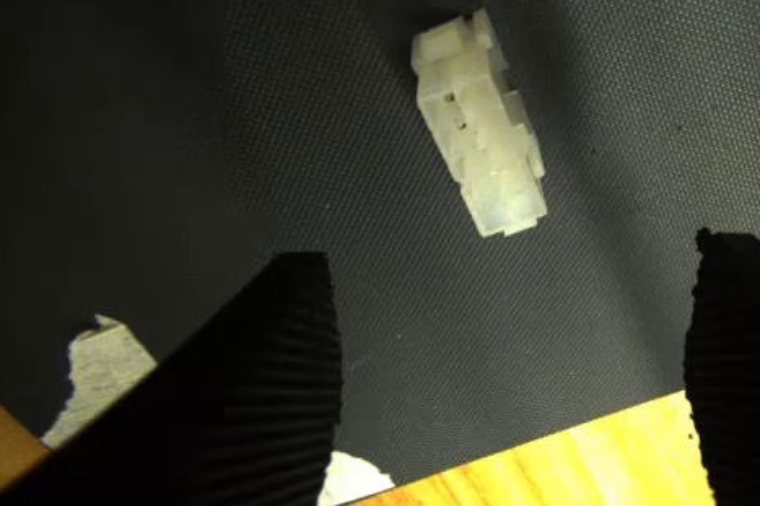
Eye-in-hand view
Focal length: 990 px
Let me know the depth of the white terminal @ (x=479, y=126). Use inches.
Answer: It's about 6.2 in away.
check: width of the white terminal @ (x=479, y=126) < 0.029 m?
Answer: yep
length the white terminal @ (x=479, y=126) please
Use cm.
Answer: Roughly 3.7 cm at its longest.
